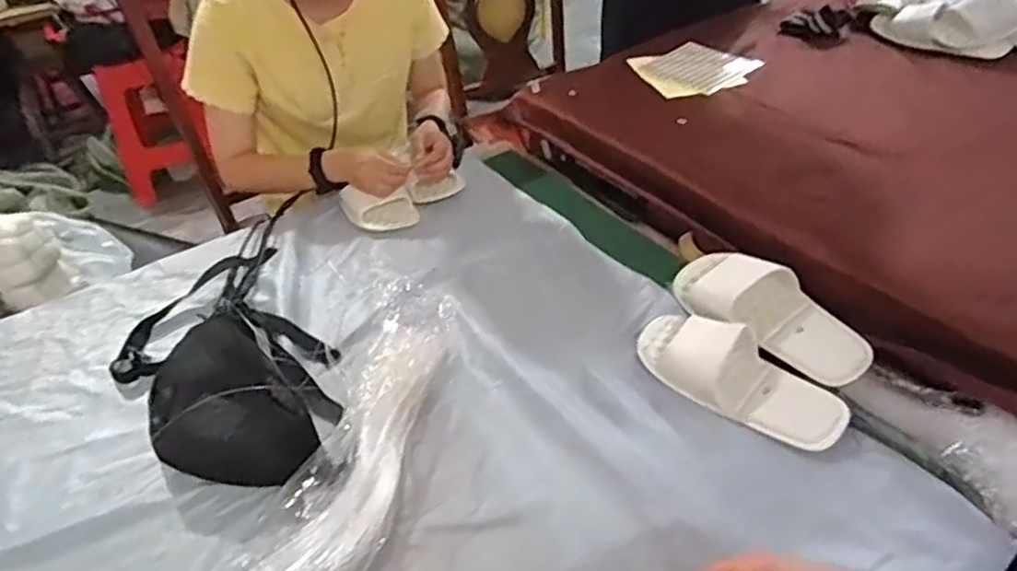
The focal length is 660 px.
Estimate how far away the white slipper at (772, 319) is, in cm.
77.8
